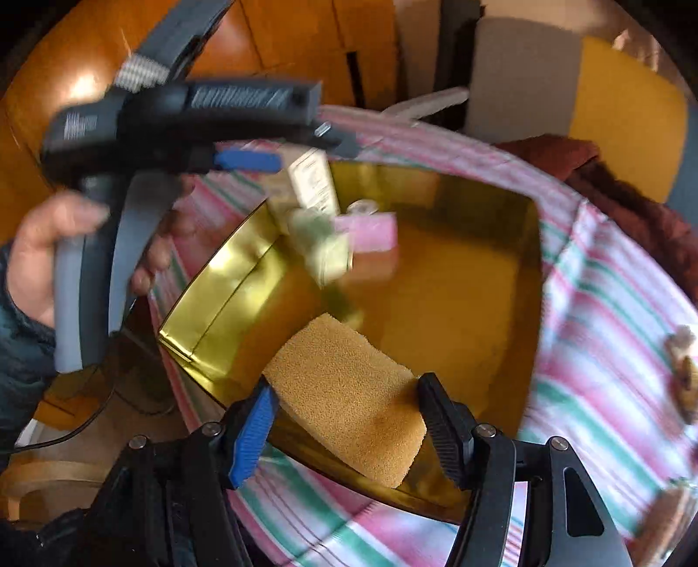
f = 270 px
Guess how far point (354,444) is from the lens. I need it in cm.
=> 10.7 cm
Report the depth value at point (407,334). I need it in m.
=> 0.214 m
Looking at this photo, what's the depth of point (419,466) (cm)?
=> 15.3 cm
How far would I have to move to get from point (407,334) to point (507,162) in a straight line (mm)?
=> 344 mm
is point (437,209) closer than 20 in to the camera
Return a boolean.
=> True
